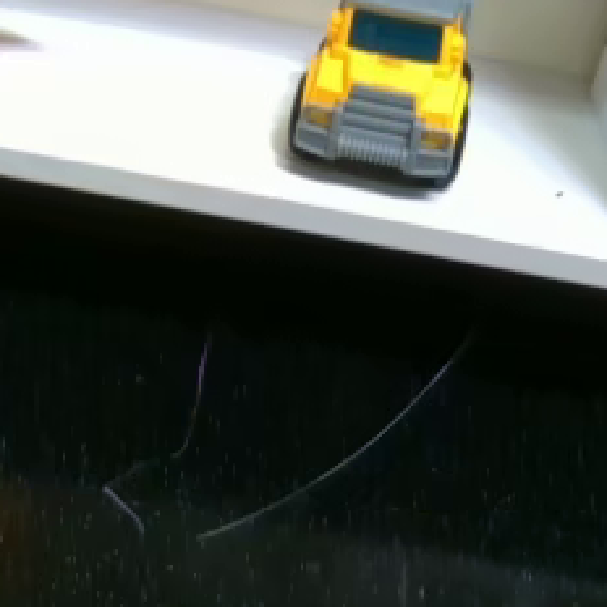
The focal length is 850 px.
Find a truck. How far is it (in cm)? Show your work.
Location: (388, 61)
Edges: (322, 43), (470, 76)
Span in pixels = √((470 − 322)² + (76 − 43)²) = 152 px
Actual span ≈ 5.2 cm
Depth = focal length × actual span ÷ span in pixels = 850 × 5.2 ÷ 152 = 29.1 cm
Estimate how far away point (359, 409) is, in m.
0.360
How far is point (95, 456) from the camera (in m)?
0.314
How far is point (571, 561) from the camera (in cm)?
30.9
